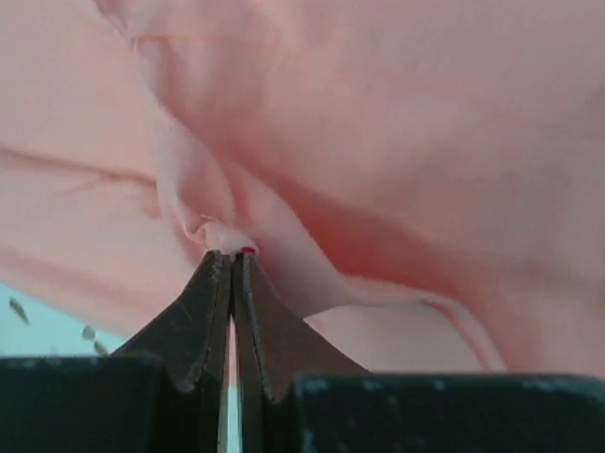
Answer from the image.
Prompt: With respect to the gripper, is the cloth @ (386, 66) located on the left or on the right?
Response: Right.

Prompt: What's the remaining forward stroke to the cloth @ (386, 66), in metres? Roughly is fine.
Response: 0.07 metres.

